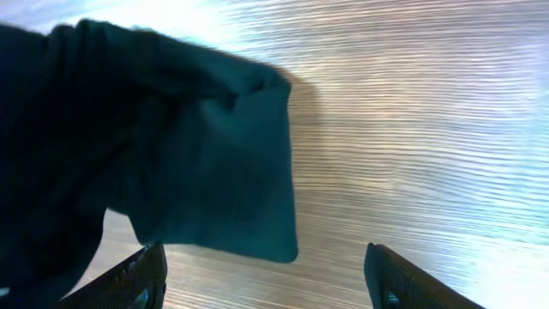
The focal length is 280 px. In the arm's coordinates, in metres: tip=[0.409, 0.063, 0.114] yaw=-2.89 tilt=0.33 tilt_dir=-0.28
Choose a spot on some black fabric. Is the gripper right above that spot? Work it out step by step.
Black fabric: pixel (146, 134)
Where the gripper would land: (320, 159)
Error right in the image ~ -0.158 m
Error up in the image ~ 0.010 m
Image right, in the arm's axes = (cos(yaw), sin(yaw)) = (cos(-2.89), sin(-2.89)) = (-0.969, -0.249)
Image up, in the arm's axes = (-sin(yaw), cos(yaw)) = (0.249, -0.969)
Move = error right * image right + error up * image up = -0.158 * (-0.969, -0.249) + 0.010 * (0.249, -0.969) = (0.156, 0.030) m
Target = tip + move = (0.409, 0.063) + (0.156, 0.030) = (0.565, 0.093) m
Distance to move = sqrt(0.156**2 + 0.030**2) = 0.159 m
Lined up (within 0.02 m)? 0.159 >= 0.02, so no
